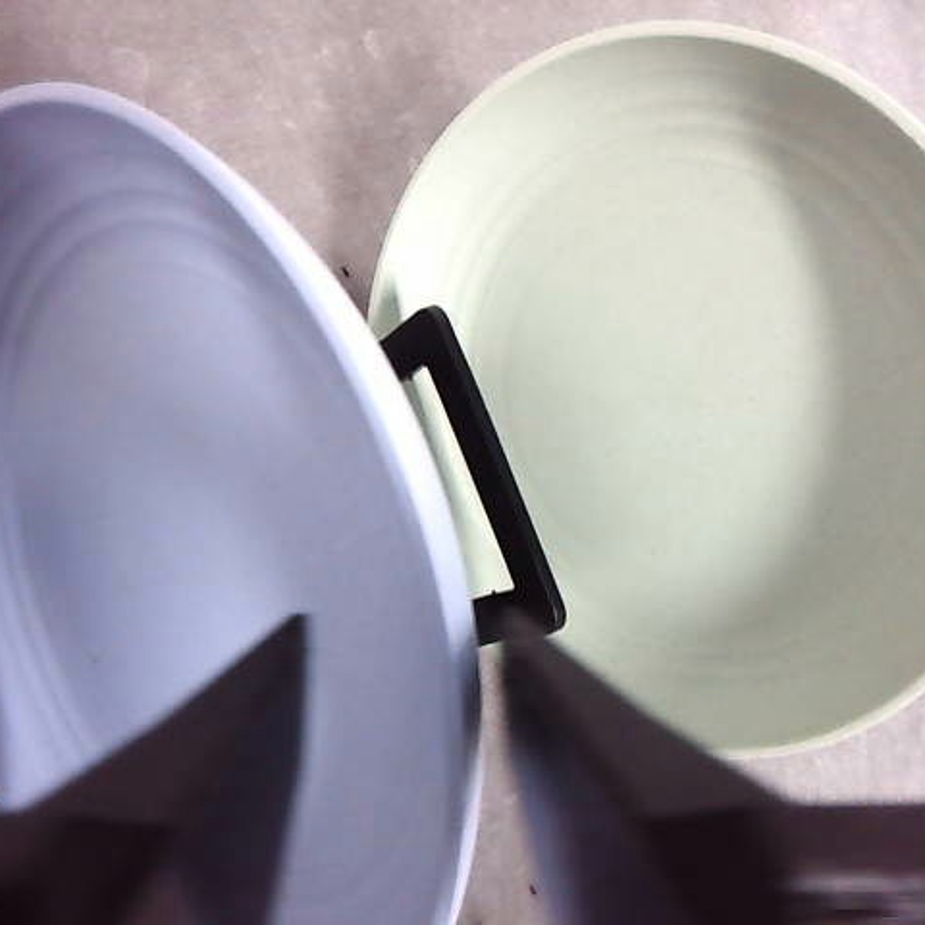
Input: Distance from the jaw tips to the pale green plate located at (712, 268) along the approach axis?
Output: The pale green plate located at (712, 268) is 136 mm ahead.
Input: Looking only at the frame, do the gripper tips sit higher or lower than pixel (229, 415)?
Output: The gripper tips are lower in the frame.
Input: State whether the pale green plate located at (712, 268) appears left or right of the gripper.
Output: Right, I think.
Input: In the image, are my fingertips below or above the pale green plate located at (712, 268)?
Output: In the image, the fingertips are below the pale green plate located at (712, 268).
